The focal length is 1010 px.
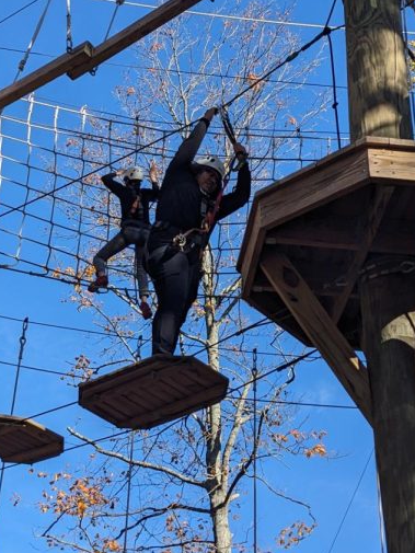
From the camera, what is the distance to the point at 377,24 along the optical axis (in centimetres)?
538

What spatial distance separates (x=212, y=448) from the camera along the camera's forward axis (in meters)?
14.7

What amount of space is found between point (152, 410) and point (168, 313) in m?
0.63

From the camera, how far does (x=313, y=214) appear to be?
15.5 ft

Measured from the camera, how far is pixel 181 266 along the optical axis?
6608 millimetres

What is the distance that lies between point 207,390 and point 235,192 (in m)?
1.56

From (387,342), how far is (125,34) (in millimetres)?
3119

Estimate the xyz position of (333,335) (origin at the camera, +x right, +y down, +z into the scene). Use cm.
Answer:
(59, 28, 481)

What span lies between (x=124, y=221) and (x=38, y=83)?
112 centimetres

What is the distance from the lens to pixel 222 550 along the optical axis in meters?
14.3

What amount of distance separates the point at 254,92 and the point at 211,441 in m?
5.41

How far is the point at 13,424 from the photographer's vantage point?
6.59 meters

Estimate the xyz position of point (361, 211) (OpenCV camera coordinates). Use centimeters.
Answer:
(71, -30, 473)

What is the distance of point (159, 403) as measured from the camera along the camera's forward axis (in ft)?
20.2

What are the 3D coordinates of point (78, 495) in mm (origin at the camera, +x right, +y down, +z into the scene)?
(-1965, 3318, 15406)

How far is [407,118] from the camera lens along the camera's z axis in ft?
16.9

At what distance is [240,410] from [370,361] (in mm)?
10660

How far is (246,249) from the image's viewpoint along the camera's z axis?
15.8ft
